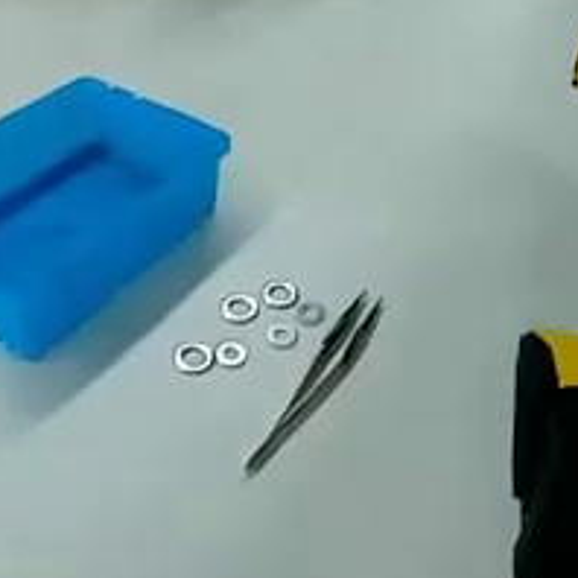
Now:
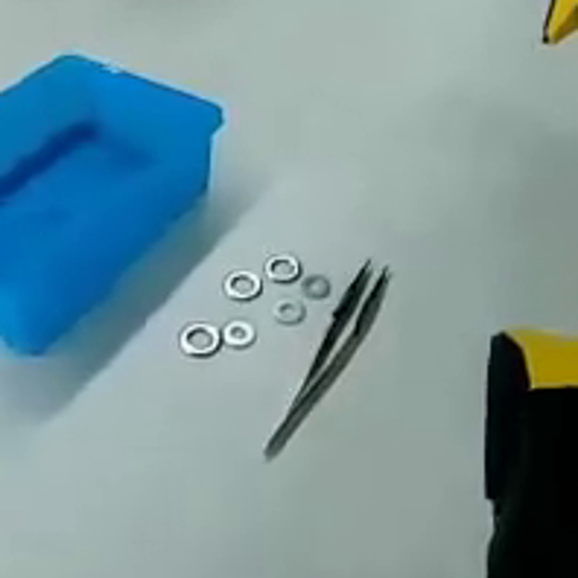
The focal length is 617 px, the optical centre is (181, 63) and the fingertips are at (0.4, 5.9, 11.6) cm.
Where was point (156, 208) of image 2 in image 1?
[161, 228]
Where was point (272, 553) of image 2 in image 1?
[250, 566]
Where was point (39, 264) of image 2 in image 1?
[43, 275]
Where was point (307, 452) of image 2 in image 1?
[292, 472]
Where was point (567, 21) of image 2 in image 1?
out of view
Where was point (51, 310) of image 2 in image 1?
[52, 320]
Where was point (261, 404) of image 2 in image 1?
[248, 422]
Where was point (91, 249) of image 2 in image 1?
[94, 263]
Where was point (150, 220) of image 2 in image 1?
[154, 239]
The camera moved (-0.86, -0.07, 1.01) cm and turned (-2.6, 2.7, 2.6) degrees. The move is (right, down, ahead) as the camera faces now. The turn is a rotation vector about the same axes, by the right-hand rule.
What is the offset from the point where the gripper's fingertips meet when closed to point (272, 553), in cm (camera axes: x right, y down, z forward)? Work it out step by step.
In image 1: (250, 566)
Lens distortion: too large to triangulate
Depth by eye ≈ 17.2 cm
Right of the camera ≈ 3.3 cm
Down from the camera ≈ 18.0 cm
From the fingertips = (right, down, depth) - fingertips = (3.3, 18.0, 17.2) - (0.4, 5.9, 11.6) = (2.9, 12.1, 5.6) cm
Is that point where the fingertips would close? no
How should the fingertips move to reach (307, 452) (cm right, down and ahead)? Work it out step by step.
In image 1: (292, 472)
Lens distortion: large, but it mostly cancels out here
With the camera's turn undone = (292, 472) rotated by (2.6, -2.7, -2.6) degrees = (277, 425)
Shift in x = 277 - 307 = -30 px
Pixels from centre = 277 - 181 = 96 px
Depth = (focal length · move right - pixels from centre · move ahead) / shift = (617 · (-0.86) - 96 · 1.01) / (-30) = (-530.62 - 96.96) / (-30) = -627.58 / (-30) = 20.9 cm
Right of the camera ≈ 5.1 cm
Down from the camera ≈ 15.7 cm
From the fingertips = (right, down, depth) - fingertips = (5.1, 15.7, 20.9) - (0.4, 5.9, 11.6) = (4.7, 9.8, 9.3) cm
Is that point where the fingertips would close? no
